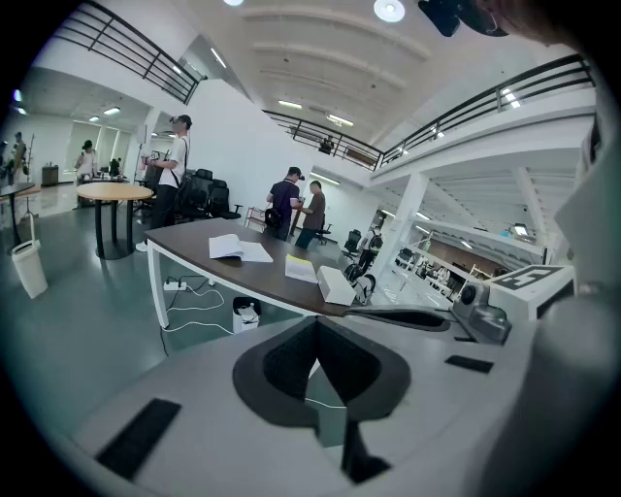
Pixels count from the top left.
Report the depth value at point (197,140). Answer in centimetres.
252.2 centimetres
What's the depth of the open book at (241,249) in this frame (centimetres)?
75.4 centimetres
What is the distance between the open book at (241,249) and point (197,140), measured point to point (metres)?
3.922 metres
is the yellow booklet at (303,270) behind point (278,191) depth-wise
no
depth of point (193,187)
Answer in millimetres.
2206 millimetres
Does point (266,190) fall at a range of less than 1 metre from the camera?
no
